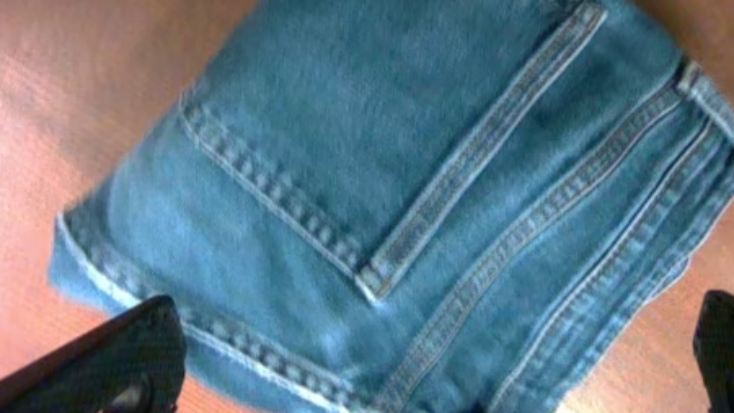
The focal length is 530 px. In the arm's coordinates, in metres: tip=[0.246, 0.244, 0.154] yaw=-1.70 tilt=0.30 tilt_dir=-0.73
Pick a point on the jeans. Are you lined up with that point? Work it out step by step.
Jeans: at (436, 175)
Where the gripper would land: (390, 159)
Offset right in the image: about 0.019 m
Offset up in the image: about -0.007 m
Image right, in the arm's axes = (cos(yaw), sin(yaw)) = (cos(-1.70), sin(-1.70)) = (-0.129, -0.992)
Image up, in the arm's axes = (-sin(yaw), cos(yaw)) = (0.992, -0.129)
Move = offset right * image right + offset up * image up = 0.019 * (-0.129, -0.992) + (-0.007) * (0.992, -0.129) = (-0.009, -0.018) m
Target = tip + move = (0.246, 0.244) + (-0.009, -0.018) = (0.237, 0.226) m
Length of the move = sqrt((-0.009)^2 + (-0.018)^2) = 0.02012 m
Lined up (within 0.02 m)? 0.02012 >= 0.02, so no
